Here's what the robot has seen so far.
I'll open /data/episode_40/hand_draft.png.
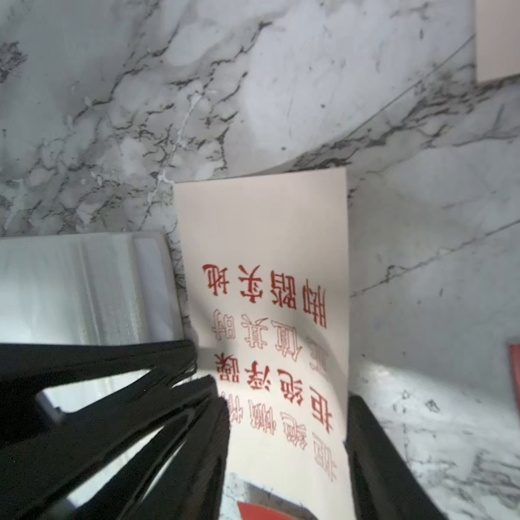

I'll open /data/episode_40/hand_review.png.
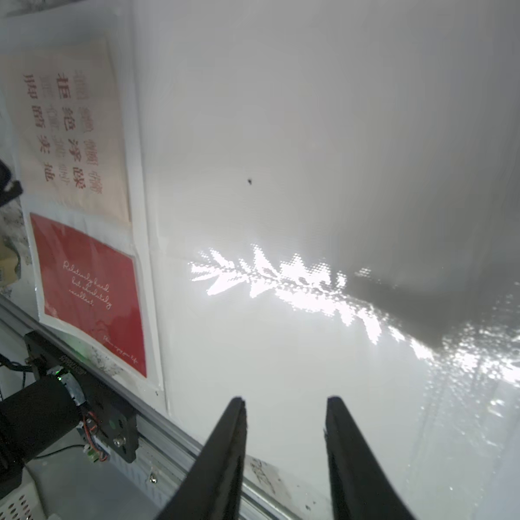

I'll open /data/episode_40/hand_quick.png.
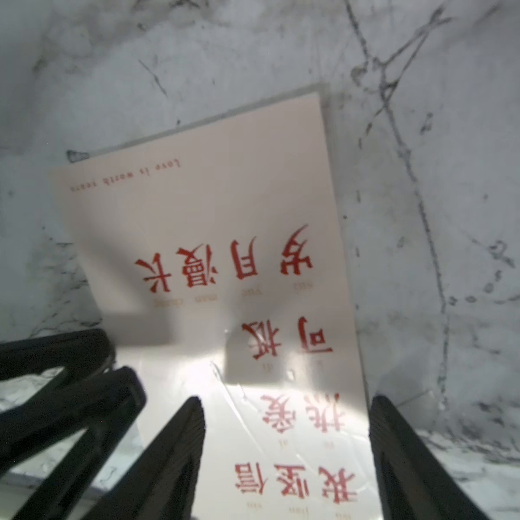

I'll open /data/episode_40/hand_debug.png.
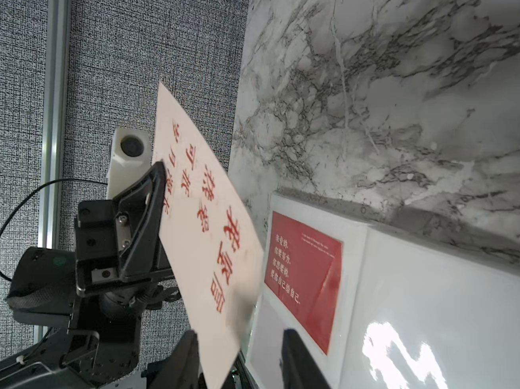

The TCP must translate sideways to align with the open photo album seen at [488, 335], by 12.2cm right.
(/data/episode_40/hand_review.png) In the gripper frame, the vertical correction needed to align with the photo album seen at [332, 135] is 7.5cm up.
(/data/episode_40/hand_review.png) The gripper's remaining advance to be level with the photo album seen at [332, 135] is 5.4cm.
